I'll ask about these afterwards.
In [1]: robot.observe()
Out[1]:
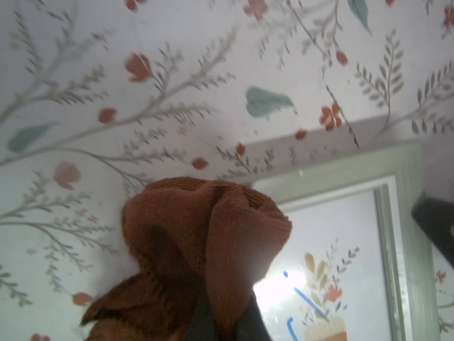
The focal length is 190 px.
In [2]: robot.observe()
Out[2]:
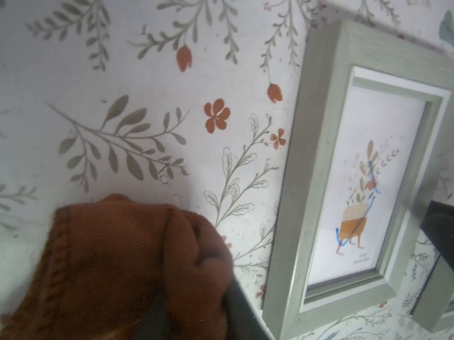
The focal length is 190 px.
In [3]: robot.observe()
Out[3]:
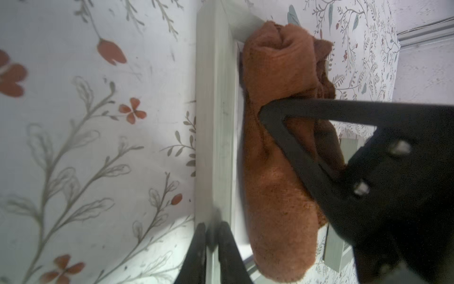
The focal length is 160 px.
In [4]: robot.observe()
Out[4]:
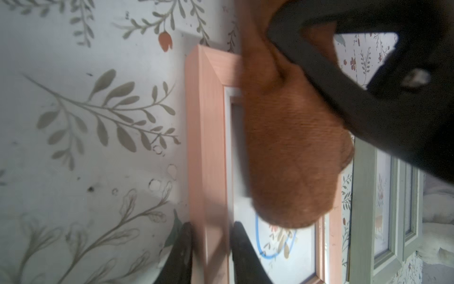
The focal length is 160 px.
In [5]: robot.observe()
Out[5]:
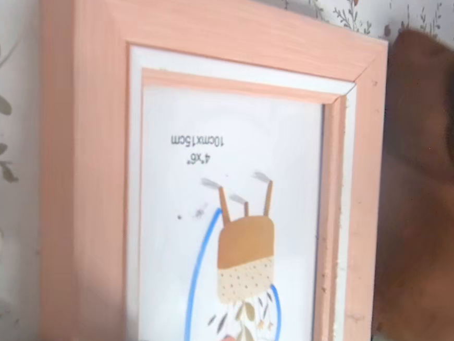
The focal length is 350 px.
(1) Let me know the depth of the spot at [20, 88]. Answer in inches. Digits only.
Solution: 3.0
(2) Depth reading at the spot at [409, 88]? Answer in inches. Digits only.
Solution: 8.3
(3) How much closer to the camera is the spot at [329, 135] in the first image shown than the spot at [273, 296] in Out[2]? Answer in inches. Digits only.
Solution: 0.9
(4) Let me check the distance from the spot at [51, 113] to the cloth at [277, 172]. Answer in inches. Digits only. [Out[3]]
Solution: 4.7
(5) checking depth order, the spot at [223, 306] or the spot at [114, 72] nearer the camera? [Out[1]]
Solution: spot at [223, 306]
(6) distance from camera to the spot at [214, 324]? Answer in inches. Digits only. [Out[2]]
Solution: 2.4
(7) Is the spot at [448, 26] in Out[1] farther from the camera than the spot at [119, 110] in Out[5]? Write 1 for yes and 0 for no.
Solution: 1
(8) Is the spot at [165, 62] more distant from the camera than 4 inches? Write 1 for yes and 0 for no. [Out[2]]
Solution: 0
